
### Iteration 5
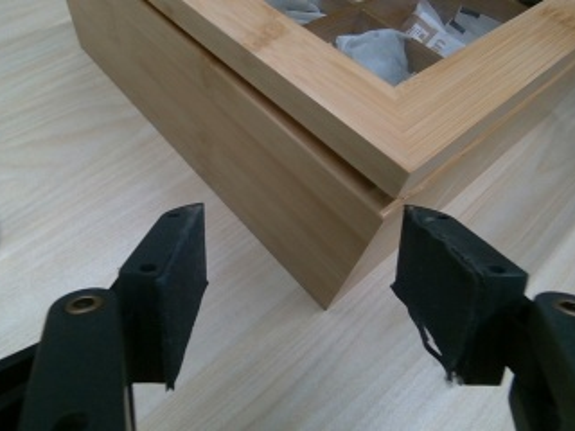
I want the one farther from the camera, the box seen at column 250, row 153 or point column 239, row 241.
point column 239, row 241

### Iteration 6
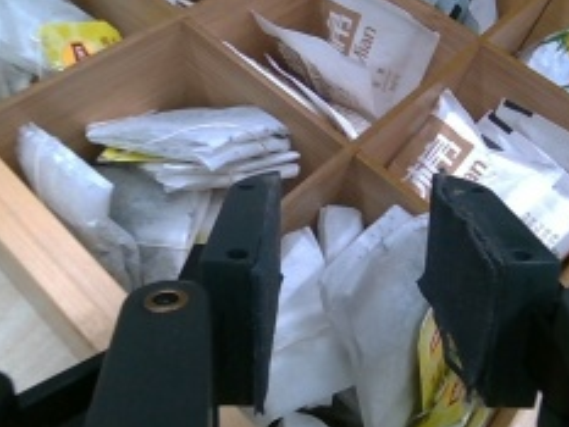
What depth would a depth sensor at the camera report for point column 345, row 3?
18.8 cm
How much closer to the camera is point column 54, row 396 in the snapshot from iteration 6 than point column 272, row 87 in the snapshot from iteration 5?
5.0 cm

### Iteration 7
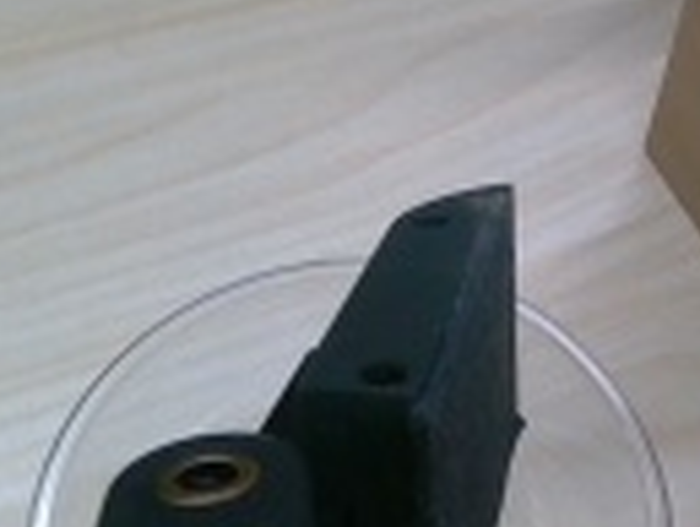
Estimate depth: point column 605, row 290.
26.5 cm
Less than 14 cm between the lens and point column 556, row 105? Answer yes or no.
no
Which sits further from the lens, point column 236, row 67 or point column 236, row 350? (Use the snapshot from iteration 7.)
point column 236, row 67
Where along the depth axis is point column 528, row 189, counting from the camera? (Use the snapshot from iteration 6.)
16.9 cm
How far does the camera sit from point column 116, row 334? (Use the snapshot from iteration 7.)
26.2 cm
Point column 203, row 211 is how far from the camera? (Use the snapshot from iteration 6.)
14.3 cm
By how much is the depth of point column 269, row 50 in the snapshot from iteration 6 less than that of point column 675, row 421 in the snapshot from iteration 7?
5.4 cm
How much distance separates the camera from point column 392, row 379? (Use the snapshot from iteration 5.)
16.0 cm
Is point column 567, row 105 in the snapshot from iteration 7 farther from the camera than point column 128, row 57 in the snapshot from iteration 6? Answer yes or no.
yes
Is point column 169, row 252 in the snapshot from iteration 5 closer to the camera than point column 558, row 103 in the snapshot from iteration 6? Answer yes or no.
yes
